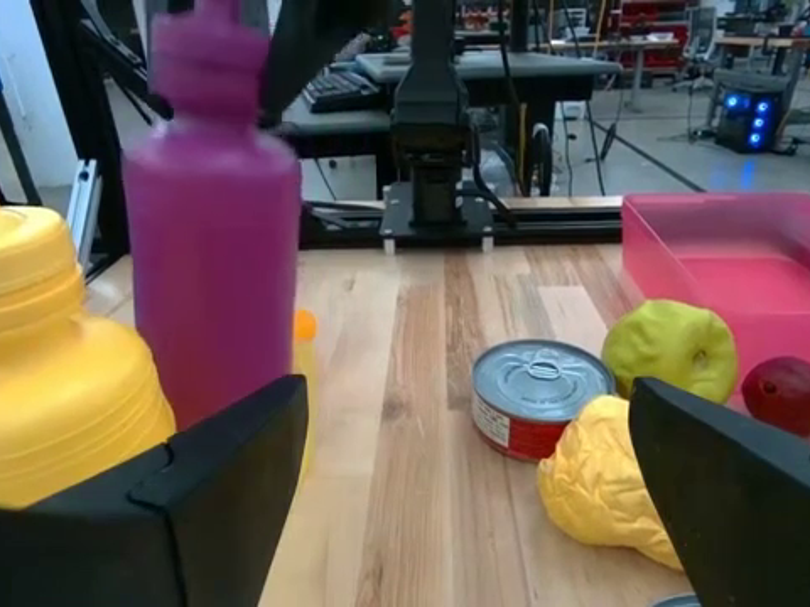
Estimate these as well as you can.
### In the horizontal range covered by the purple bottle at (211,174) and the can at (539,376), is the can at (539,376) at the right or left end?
right

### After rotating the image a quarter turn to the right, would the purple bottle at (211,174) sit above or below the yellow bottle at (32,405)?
below

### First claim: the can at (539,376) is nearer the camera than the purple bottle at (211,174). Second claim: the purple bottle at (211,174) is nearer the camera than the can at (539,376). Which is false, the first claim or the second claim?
the first claim

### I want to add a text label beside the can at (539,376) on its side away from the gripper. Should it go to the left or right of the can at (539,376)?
right

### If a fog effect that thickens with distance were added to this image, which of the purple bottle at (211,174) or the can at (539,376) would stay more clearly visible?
the purple bottle

